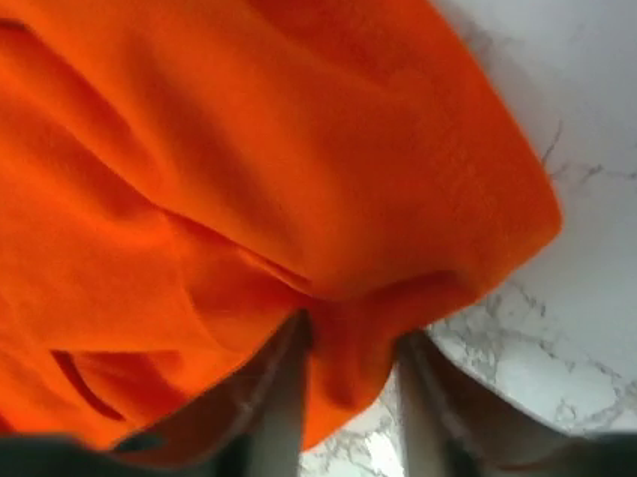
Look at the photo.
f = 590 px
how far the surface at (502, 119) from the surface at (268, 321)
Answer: roughly 76 mm
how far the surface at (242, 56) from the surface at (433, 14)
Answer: roughly 42 mm
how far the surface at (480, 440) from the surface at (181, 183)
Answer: roughly 97 mm
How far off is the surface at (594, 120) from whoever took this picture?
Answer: Around 111 mm.
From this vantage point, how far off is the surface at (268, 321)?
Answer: Looks like 153 mm.
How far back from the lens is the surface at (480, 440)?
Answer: About 72 mm.
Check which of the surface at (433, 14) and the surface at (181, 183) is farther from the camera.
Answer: The surface at (181, 183), it's more distant.
